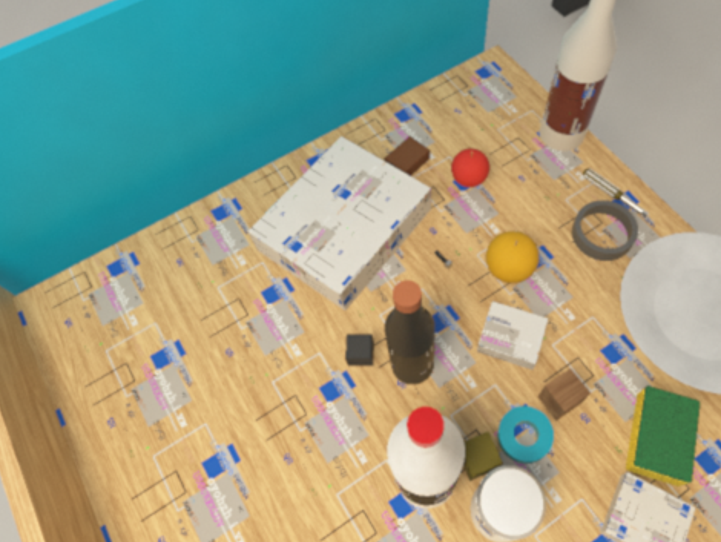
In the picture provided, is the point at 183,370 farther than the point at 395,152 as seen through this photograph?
No

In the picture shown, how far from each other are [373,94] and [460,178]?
0.28m

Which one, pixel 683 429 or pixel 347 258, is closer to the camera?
pixel 683 429

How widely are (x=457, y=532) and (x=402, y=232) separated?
41.5cm

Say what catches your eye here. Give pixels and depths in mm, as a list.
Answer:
- screwdriver (611, 189): 863 mm
- sponge (663, 436): 666 mm
- box (342, 221): 836 mm

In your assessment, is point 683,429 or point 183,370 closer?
point 683,429

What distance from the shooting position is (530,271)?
2.551 feet

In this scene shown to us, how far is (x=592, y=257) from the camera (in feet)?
2.71

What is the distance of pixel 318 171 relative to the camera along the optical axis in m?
0.88

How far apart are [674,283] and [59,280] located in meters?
0.92

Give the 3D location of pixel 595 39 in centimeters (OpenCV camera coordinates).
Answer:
(31.5, -31.0, 74.0)

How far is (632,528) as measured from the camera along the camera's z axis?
0.64 m

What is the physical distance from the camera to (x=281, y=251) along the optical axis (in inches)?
32.43

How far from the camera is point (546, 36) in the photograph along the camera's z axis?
7.157 ft

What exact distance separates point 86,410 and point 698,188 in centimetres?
185.0

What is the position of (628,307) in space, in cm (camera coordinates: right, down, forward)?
(37.5, 5.1, 76.8)

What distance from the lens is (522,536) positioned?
57.6 cm

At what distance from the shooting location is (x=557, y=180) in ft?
2.95
